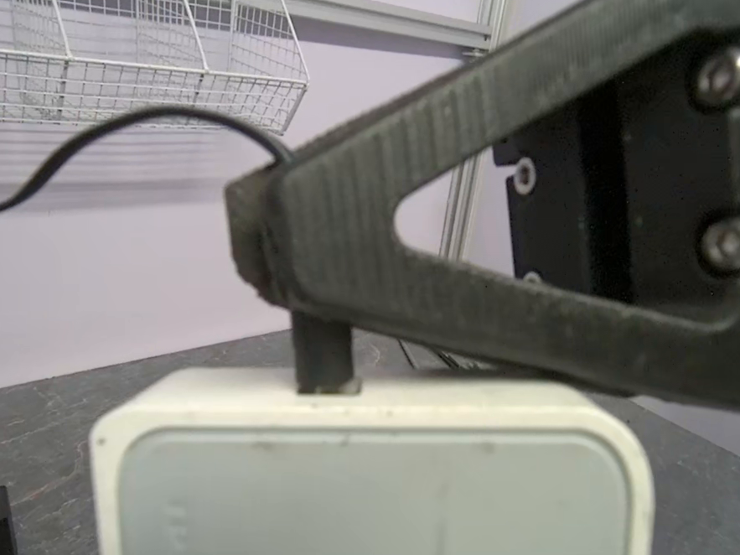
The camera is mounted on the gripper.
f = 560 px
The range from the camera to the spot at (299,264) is 68 mm.
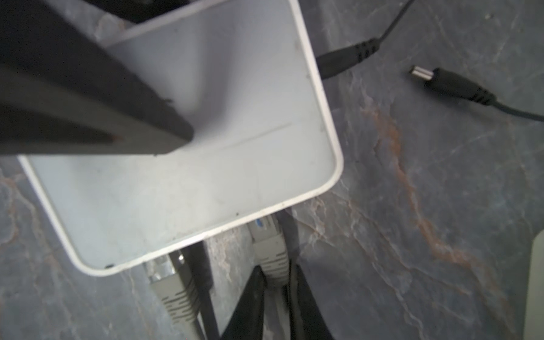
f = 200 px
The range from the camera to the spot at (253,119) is 72 mm.
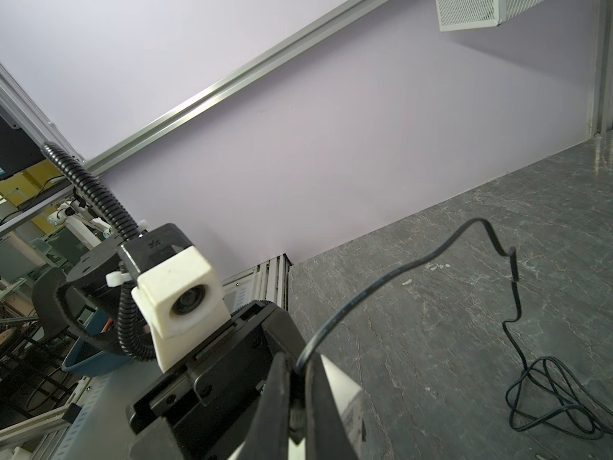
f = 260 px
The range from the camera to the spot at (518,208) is 465 mm.
